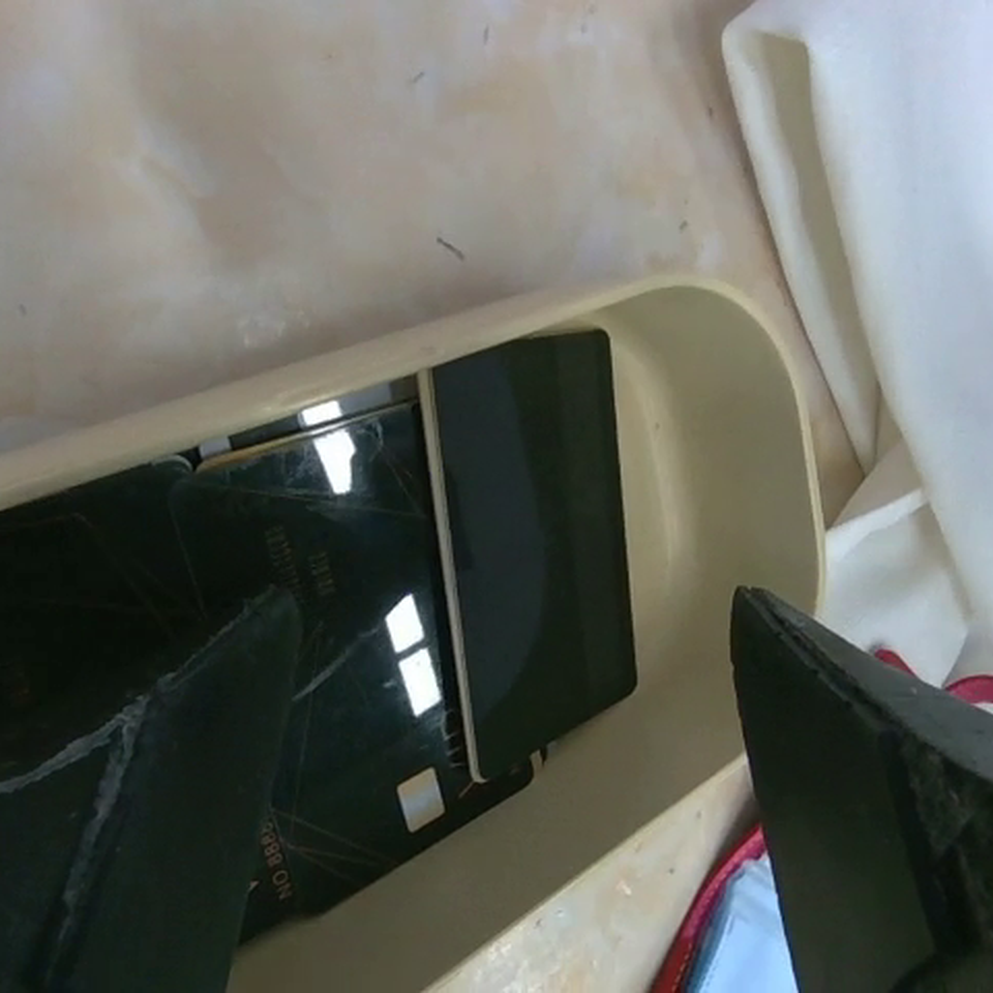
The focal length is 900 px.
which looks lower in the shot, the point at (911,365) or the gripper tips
the gripper tips
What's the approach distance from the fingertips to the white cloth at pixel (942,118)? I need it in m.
0.135 m
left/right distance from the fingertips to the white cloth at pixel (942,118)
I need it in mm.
right 109 mm
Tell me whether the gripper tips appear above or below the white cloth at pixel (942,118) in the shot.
below
